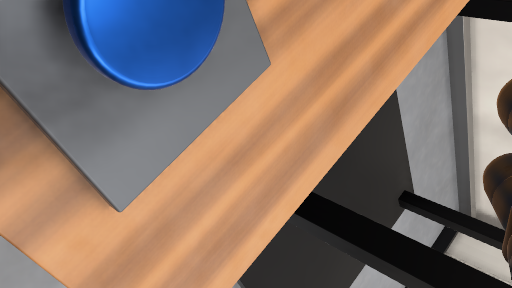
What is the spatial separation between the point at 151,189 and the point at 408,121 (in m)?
1.992

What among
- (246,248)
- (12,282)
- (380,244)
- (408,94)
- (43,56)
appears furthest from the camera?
(408,94)

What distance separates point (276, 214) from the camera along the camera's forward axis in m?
0.371

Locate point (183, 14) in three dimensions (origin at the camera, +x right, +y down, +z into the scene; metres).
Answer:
(-0.031, -0.056, 0.203)

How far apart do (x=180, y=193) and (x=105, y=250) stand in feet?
0.181

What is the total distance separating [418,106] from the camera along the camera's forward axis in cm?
214.2

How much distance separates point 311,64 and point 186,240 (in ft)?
0.504

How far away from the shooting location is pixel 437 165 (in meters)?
2.531

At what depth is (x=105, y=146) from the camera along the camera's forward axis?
0.756 feet

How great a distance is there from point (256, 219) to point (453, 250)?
2813 mm

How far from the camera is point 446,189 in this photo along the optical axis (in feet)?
9.013

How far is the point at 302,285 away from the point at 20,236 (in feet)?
5.448

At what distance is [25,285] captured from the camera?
1.023m

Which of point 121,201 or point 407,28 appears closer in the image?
point 121,201

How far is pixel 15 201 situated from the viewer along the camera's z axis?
0.219 metres

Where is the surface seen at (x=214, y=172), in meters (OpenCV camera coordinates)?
(-0.027, 0.019, 0.307)

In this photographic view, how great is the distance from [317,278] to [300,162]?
1581 millimetres

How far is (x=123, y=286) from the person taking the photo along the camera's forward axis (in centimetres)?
28.2

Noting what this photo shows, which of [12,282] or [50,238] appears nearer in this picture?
[50,238]

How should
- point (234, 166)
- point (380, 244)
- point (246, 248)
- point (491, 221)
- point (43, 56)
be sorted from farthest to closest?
point (491, 221)
point (380, 244)
point (246, 248)
point (234, 166)
point (43, 56)

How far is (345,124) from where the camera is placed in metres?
0.403

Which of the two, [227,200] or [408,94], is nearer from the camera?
[227,200]

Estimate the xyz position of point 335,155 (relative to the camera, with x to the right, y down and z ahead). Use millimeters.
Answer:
(69, 10, 407)
